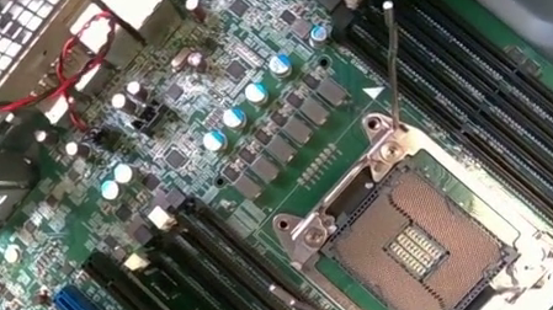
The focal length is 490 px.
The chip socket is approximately 59 millimetres in width.
